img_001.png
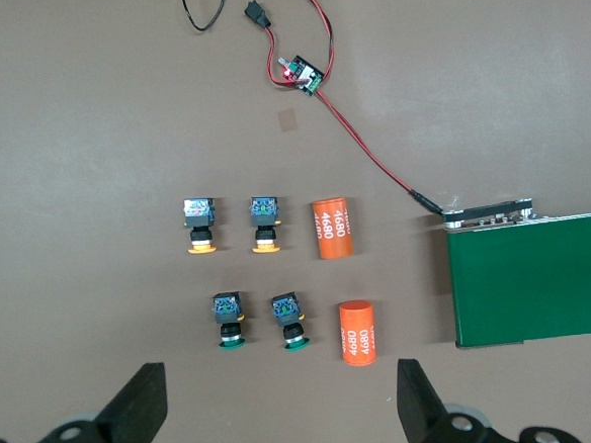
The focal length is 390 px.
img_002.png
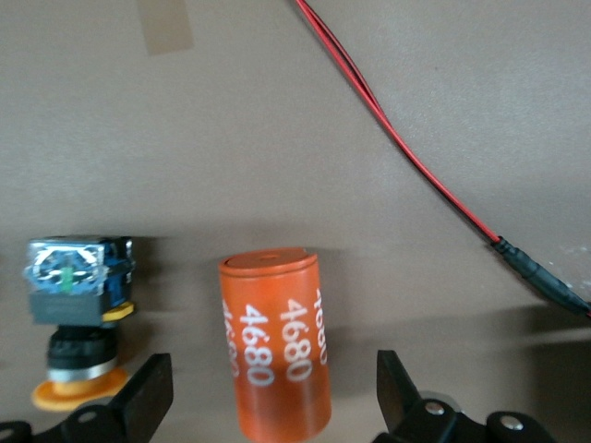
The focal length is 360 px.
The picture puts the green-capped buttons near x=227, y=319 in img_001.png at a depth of 563 millimeters.
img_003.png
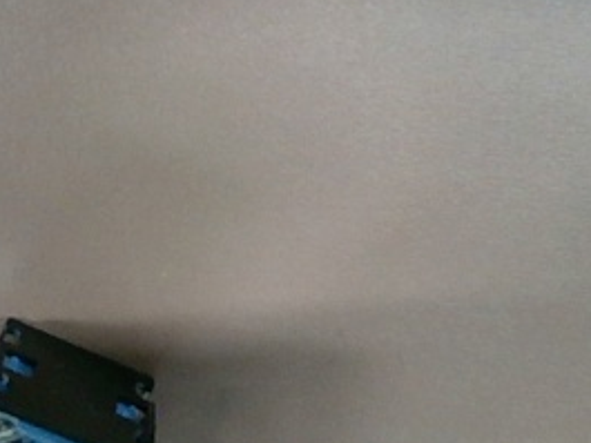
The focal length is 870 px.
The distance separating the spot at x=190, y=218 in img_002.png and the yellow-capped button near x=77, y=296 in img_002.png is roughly 61 millimeters.
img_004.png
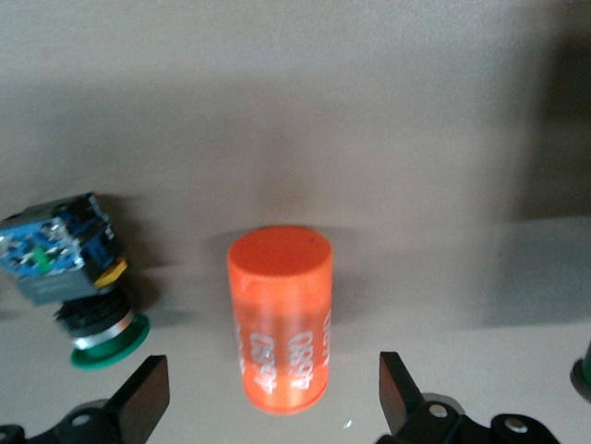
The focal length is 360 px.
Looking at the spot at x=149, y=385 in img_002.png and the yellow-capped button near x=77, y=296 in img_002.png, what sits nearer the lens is the spot at x=149, y=385 in img_002.png.
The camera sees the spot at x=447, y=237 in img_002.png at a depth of 184 millimeters.
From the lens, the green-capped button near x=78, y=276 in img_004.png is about 153 millimeters away.
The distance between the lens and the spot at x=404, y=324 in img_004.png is 208 millimeters.
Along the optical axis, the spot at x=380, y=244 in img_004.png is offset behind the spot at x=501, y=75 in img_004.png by 37 millimeters.
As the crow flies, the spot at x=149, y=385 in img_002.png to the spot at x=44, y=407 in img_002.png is 78 millimeters.
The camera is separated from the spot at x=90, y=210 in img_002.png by 185 millimeters.
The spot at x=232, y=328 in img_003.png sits 169 millimeters from the camera.
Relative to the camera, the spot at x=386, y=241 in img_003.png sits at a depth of 166 millimeters.
